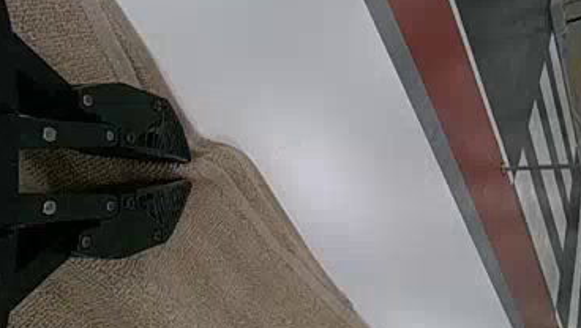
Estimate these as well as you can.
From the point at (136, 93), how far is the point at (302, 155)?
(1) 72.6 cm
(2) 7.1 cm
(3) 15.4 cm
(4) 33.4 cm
(3)
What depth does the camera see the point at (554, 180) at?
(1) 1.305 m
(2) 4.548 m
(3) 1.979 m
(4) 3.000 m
(2)
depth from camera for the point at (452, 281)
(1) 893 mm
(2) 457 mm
(2)
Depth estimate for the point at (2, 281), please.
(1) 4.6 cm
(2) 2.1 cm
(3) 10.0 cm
(3)
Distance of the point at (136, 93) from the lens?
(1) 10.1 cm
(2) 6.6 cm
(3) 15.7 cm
(3)
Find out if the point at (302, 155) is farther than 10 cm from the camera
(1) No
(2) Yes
(2)
